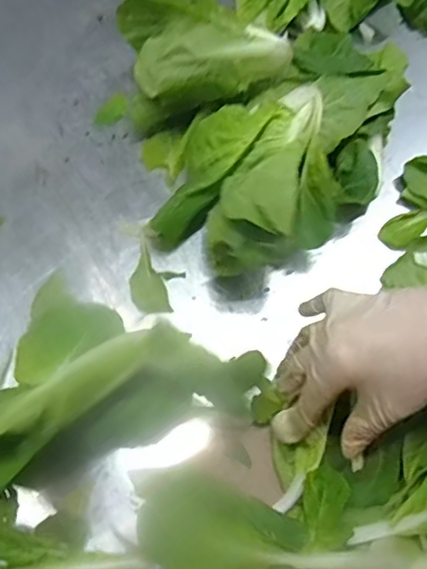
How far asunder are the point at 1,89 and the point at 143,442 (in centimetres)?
36.0

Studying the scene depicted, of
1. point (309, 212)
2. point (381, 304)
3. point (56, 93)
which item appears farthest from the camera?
point (56, 93)

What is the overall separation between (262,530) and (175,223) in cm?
25.1

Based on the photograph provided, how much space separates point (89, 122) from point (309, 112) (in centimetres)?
20.3

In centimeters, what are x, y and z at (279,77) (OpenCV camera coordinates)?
(5.9, -18.4, 52.9)

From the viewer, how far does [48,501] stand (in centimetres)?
41.1

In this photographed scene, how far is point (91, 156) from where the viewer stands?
1.739 feet

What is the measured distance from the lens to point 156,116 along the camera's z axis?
1.700 ft

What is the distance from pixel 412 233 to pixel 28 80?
0.38 m

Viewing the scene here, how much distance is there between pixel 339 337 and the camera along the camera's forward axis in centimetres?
34.8

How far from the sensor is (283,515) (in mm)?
401

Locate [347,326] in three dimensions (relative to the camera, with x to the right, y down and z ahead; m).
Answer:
(0.081, 0.025, 0.351)

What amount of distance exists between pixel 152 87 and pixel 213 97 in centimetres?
5.2

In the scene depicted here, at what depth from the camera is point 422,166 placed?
0.53 metres

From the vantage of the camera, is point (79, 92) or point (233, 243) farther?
point (79, 92)

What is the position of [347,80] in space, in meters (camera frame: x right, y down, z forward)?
(0.115, -0.175, 0.511)

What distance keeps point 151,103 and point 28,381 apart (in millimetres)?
257

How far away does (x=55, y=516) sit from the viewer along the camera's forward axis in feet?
1.34

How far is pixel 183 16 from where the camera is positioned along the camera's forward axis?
19.54 inches

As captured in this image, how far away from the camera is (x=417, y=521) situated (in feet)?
1.29

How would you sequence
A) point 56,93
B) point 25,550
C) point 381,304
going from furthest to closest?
point 56,93 → point 25,550 → point 381,304

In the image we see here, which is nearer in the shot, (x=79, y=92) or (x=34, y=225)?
(x=34, y=225)

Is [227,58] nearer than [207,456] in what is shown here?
No
